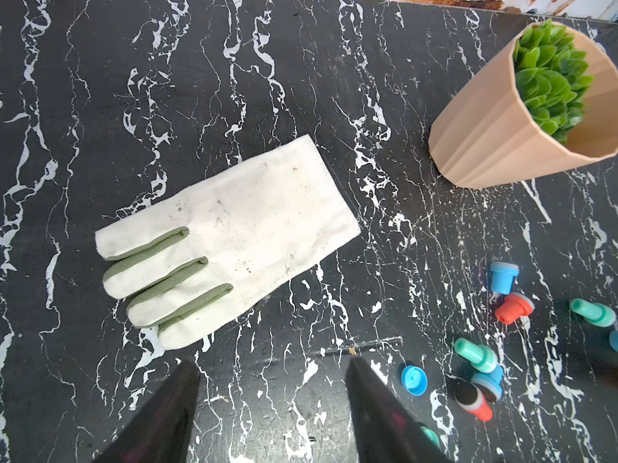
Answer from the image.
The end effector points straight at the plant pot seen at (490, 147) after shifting 9 inches to the right and 1 inch up.
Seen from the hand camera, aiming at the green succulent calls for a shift up.
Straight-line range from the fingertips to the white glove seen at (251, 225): 8 inches.
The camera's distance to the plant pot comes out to 10 inches.
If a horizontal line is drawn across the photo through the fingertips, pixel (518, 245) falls above it.
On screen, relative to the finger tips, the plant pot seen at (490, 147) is higher.
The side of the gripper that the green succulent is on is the right.
